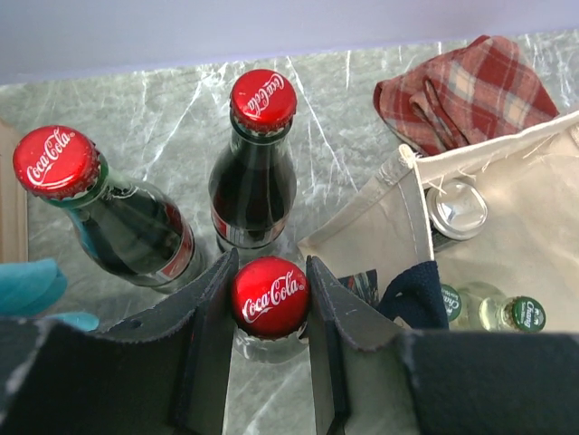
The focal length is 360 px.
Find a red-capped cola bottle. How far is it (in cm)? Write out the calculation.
Pixel: (131, 228)
Endpoints: (78, 239), (136, 180)
Size in the image = sqrt((136 - 78)^2 + (239 - 180)^2) = 83 px
Actual size: about 4.2 cm
Depth = focal length * actual size / size in the image = 360 * 4.2 / 83 = 18.2 cm
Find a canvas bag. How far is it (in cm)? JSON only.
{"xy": [523, 172], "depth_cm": 26.5}
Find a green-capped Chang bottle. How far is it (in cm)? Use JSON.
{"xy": [477, 307], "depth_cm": 29.1}
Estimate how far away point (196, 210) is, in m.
0.415
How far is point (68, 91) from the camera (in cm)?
43.1
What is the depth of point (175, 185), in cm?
41.9
